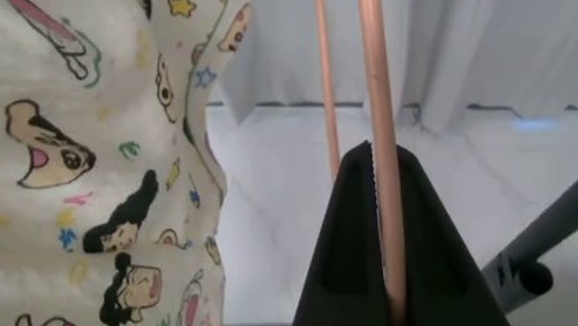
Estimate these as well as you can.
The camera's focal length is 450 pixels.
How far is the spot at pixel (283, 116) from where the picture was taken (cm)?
127.7 centimetres

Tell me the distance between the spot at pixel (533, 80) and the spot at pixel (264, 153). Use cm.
71.6 centimetres

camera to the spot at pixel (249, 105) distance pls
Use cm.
120.5 centimetres

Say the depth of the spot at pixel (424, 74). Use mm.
1051 millimetres

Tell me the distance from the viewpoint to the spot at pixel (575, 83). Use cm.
101.8 centimetres

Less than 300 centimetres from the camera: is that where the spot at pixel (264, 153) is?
yes

